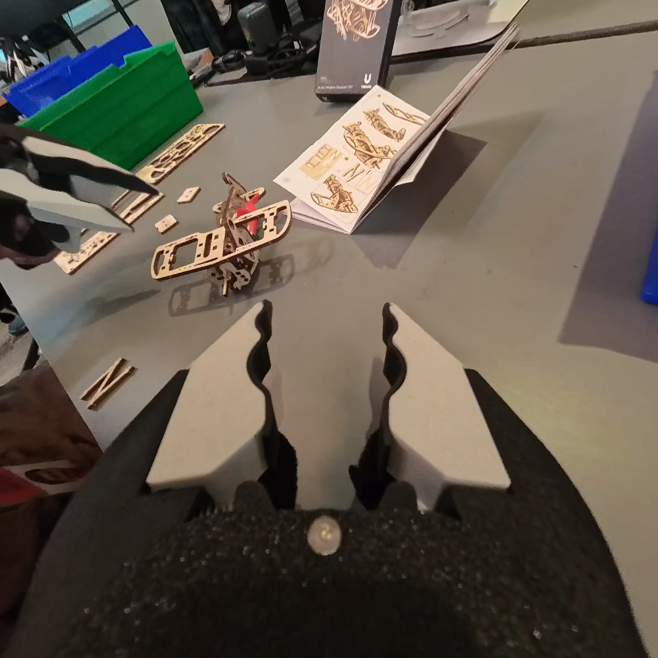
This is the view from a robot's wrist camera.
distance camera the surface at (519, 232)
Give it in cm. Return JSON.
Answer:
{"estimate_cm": 20.3}
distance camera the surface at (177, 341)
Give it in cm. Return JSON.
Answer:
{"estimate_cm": 24.9}
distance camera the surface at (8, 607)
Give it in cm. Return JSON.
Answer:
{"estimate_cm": 17.3}
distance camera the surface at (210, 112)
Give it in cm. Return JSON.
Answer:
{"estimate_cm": 58.1}
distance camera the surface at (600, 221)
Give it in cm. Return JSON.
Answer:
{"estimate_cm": 18.8}
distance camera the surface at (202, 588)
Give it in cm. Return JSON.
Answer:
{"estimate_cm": 4.3}
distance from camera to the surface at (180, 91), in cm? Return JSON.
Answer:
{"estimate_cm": 55.6}
